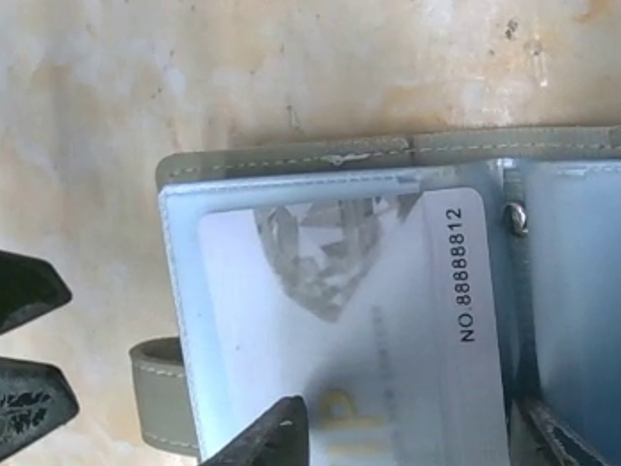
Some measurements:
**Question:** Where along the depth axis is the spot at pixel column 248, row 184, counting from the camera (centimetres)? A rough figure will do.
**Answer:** 14 cm

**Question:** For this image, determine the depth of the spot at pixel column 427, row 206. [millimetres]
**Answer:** 130 mm

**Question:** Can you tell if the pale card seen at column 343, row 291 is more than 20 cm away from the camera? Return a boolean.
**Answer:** false

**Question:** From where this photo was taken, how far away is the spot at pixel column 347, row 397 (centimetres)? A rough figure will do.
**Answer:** 14 cm

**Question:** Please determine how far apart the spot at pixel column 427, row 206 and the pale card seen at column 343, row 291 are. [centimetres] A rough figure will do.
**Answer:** 2 cm

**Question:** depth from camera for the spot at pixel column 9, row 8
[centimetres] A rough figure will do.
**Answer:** 23 cm

